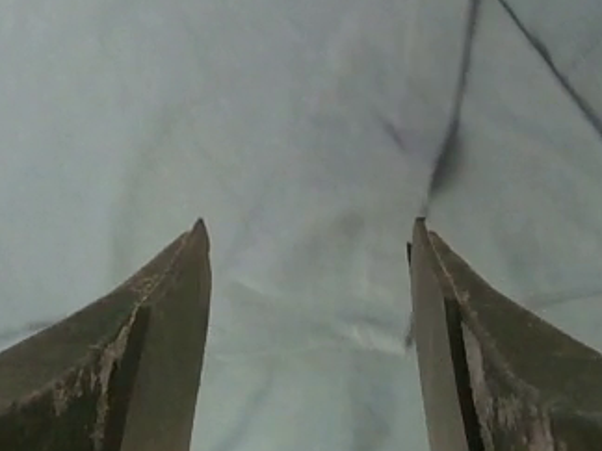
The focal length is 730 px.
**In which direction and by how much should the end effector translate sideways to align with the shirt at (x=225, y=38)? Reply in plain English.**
Just about 41 mm to the left.

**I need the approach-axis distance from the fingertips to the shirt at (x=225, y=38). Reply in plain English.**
Approx. 155 mm.

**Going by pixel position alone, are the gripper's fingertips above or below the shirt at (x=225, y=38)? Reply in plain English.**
In the photo, the gripper's fingertips are below the shirt at (x=225, y=38).

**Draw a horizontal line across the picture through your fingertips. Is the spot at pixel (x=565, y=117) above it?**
Yes.

